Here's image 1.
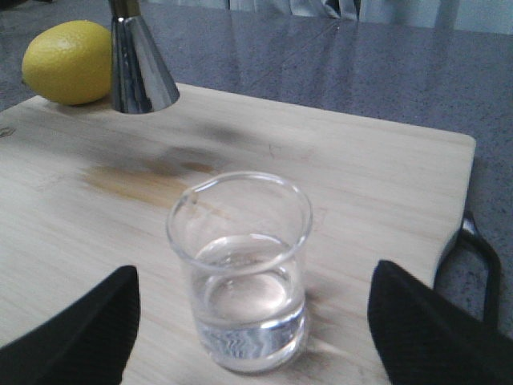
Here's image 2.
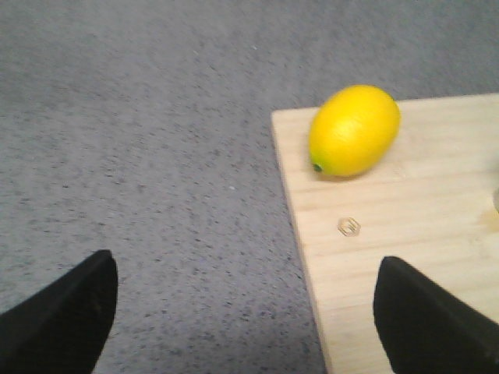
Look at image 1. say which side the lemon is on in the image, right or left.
left
